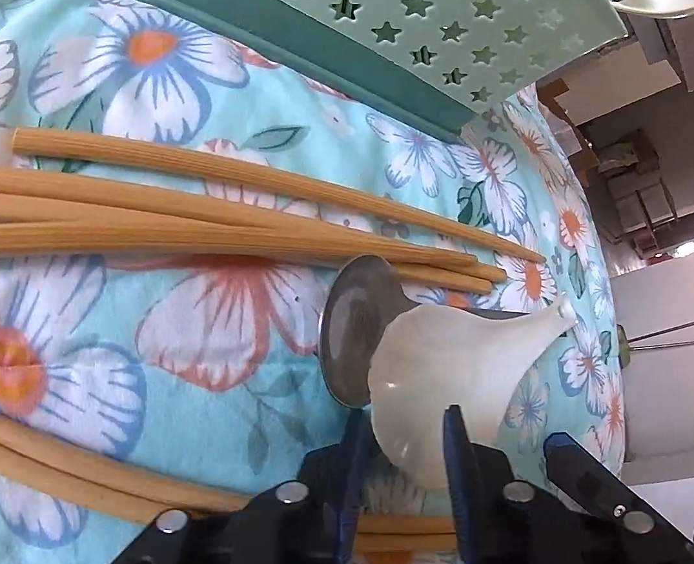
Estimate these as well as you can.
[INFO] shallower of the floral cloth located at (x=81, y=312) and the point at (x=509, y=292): The floral cloth located at (x=81, y=312).
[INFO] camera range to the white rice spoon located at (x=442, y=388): 5 inches.
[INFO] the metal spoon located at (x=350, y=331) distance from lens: 4 inches.
